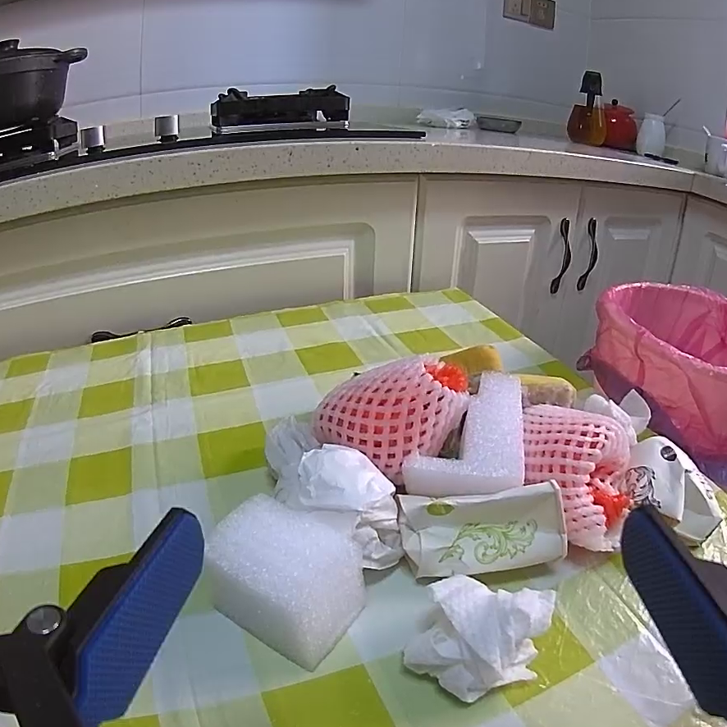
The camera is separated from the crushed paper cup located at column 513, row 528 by 27.8 cm.
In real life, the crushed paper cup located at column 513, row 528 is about 9.3 cm long.
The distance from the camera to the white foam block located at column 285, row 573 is 21.1 cm.
